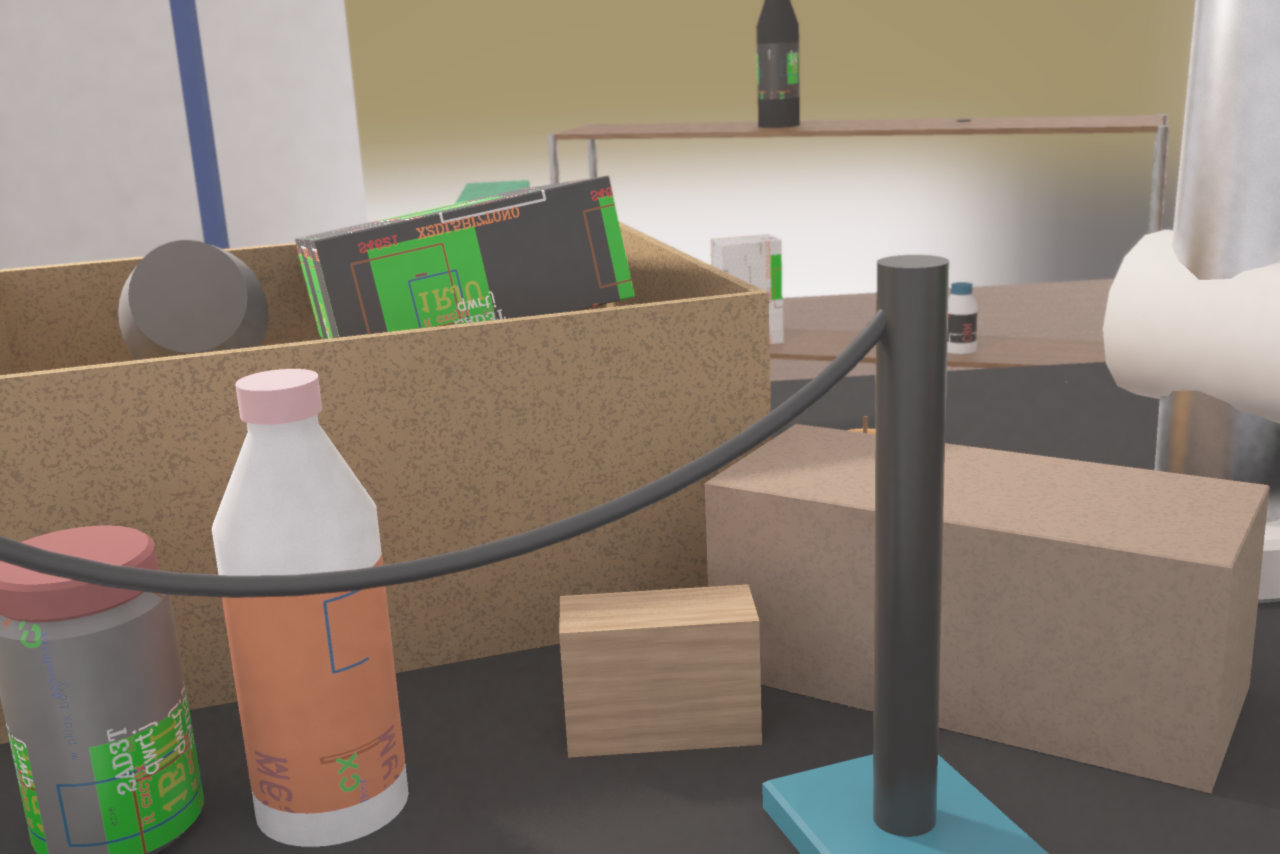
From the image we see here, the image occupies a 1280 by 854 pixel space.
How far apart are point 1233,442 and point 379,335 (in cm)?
43.5

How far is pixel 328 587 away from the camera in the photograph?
1.303ft

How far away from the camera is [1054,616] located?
54.7 centimetres

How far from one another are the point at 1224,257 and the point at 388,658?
45.1cm

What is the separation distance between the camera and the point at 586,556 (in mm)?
678

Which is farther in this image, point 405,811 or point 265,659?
point 405,811

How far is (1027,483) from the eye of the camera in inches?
23.54

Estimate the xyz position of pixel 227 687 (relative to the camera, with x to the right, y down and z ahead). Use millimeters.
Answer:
(-197, 124, 641)

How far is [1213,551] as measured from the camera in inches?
20.39

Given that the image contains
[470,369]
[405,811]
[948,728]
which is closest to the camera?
[405,811]

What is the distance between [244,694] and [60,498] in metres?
0.15

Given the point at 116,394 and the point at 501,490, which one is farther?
the point at 501,490

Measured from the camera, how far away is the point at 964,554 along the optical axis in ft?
1.84

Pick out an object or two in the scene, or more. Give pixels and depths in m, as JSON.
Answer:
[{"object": "bottle", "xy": [310, 643], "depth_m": 0.503}, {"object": "jar", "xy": [96, 703], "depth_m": 0.495}]

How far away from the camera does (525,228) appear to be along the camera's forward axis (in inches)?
26.69

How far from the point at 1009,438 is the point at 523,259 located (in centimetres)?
44.1

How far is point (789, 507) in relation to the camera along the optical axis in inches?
23.57

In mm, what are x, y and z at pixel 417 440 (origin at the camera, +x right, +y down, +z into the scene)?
(-105, 6, 635)
